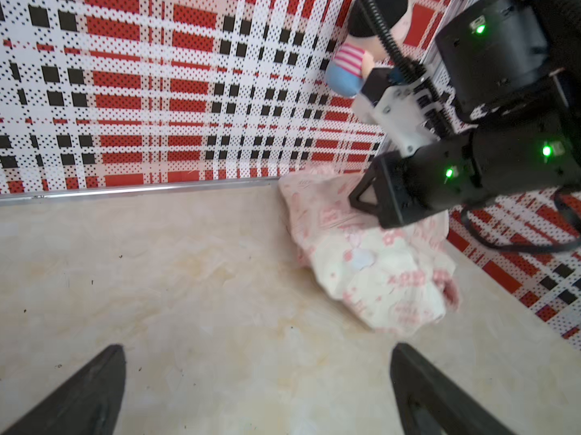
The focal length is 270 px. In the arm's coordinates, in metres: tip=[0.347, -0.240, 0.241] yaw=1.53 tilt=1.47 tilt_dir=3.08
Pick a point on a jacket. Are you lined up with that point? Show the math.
Jacket: at (368, 275)
Spot straight below the gripper: below the image
Gap right in the image ≈ 0.170 m
Gap up in the image ≈ 0.183 m
Image right, in the arm's axes = (cos(yaw), sin(yaw)) = (cos(1.53), sin(1.53)) = (0.041, 0.999)
Image up, in the arm's axes = (-sin(yaw), cos(yaw)) = (-0.999, 0.041)
Move = gap right * image right + gap up * image up = 0.170 * (0.041, 0.999) + 0.183 * (-0.999, 0.041) = (-0.176, 0.177) m
Target = tip + move = (0.347, -0.240) + (-0.176, 0.177) = (0.171, -0.063) m
Length of the move = sqrt((-0.176)^2 + 0.177^2) = 0.250 m
Lined up (within 0.02 m)? 0.250 >= 0.02, so no
